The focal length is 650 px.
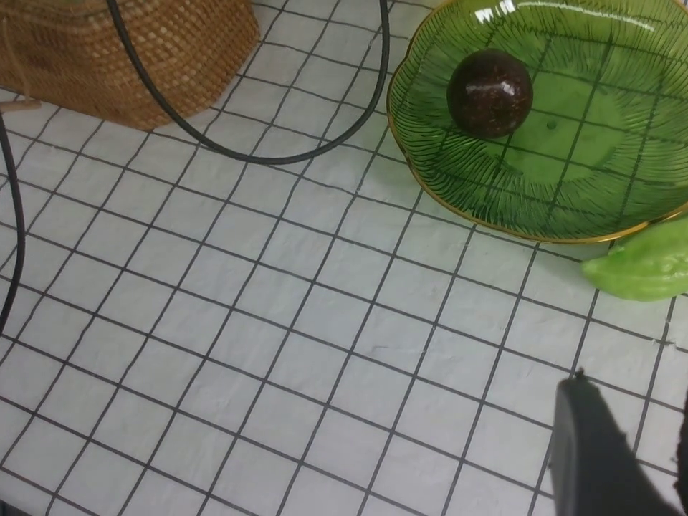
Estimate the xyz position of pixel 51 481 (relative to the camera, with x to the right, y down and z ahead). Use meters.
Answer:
(-0.194, 0.149, 0.447)

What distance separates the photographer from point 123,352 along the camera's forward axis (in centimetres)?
48.1

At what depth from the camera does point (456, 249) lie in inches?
18.54

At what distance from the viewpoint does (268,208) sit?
516 mm

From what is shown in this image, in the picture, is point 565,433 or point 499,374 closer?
point 565,433

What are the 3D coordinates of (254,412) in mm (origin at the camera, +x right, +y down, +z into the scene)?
(-60, 105, 443)

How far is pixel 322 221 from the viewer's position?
50.2cm

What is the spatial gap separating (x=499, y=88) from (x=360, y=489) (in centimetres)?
29.0

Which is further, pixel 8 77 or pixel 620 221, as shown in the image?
pixel 8 77

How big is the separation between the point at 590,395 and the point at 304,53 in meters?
0.53

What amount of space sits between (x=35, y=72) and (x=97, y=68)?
0.264ft

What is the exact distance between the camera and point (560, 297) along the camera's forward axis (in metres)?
0.44

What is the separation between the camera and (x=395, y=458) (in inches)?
16.26

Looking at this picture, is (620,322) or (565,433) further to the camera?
(620,322)

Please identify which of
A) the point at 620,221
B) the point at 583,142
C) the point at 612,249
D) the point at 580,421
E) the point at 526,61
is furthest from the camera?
the point at 526,61

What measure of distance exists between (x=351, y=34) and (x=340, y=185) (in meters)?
0.16

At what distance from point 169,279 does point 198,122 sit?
0.481 feet

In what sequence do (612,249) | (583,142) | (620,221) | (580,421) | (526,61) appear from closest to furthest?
1. (580,421)
2. (612,249)
3. (620,221)
4. (583,142)
5. (526,61)

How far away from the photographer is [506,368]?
1.398 feet

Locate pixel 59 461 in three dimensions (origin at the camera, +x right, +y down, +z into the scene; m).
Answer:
(-0.191, 0.137, 0.452)

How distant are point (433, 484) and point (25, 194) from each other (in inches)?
16.04

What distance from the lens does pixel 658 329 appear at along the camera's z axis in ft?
1.38

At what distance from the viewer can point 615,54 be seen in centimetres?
52.5
